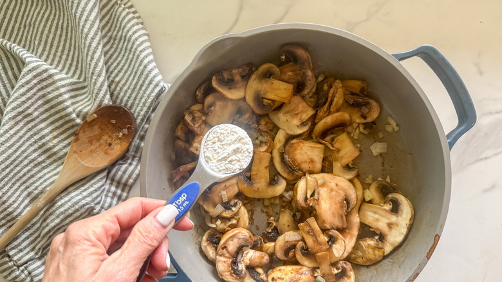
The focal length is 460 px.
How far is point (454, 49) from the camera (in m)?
0.45
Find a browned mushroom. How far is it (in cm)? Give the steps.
Location: (297, 69)
Edge pixels: (288, 44), (307, 95)
Size in pixels = sqrt((307 - 288)^2 + (95 - 44)^2) = 54 px
Real size ≈ 4.9 cm
Distance from the camera = focal length * real size / size in pixels = 460 * 4.9 / 54 = 41.7 cm
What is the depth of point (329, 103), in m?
0.42
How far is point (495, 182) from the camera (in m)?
0.45
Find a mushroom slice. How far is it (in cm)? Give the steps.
Location: (353, 221)
Edge pixels: (344, 258), (358, 179)
Size in pixels = sqrt((358 - 344)^2 + (258 - 179)^2) = 80 px
Real size ≈ 7.2 cm
Distance from the camera = focal length * real size / size in pixels = 460 * 7.2 / 80 = 41.4 cm
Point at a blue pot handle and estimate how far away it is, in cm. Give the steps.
Location: (450, 86)
Edge pixels: (423, 45), (470, 127)
Size in pixels = sqrt((470 - 423)^2 + (127 - 45)^2) = 95 px
Real size ≈ 7.8 cm
Distance from the camera = focal length * real size / size in pixels = 460 * 7.8 / 95 = 37.8 cm
